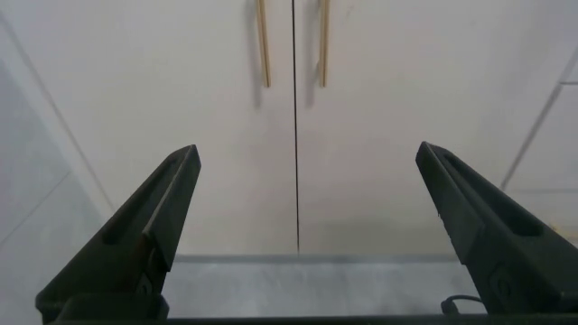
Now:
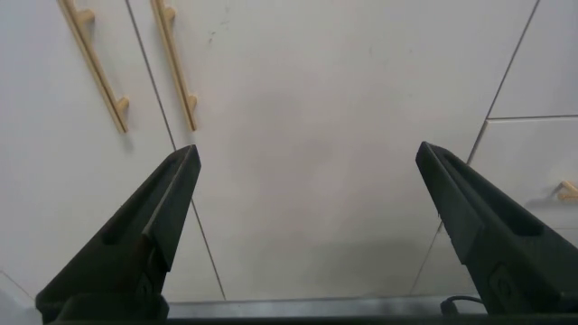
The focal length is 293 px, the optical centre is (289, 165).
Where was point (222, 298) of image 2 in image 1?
[296, 253]
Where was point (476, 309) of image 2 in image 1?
hidden
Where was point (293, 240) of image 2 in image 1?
[374, 195]
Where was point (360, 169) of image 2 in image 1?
[443, 129]
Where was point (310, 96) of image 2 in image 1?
[418, 67]
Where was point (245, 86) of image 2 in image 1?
[371, 58]
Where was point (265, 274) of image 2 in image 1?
[341, 229]
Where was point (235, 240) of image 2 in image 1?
[325, 194]
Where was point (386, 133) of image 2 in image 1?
[469, 99]
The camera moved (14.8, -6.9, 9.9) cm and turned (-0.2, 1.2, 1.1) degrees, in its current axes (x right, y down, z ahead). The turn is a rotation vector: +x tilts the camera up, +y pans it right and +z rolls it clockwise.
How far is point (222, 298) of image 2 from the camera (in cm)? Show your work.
Match in image 1: (296, 253)
Lens distortion: small
Corrected for the turn = (296, 253) rotated by (0.2, -1.2, -1.1) degrees = (292, 252)
Shift in x = 292 - 222 = 70 px
Pixels from centre = 292 - 289 = 3 px
Depth = (focal length · move right - pixels from centre · move ahead) / shift = (293 · 14.8 - 3 · 9.9) / 70 = (4336.4 - 29.7) / 70 = 4306.7 / 70 = 61.5 cm
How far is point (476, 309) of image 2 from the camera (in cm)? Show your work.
Match in image 1: hidden, so can't triangulate
Depth by eye ≈ 66.9 cm
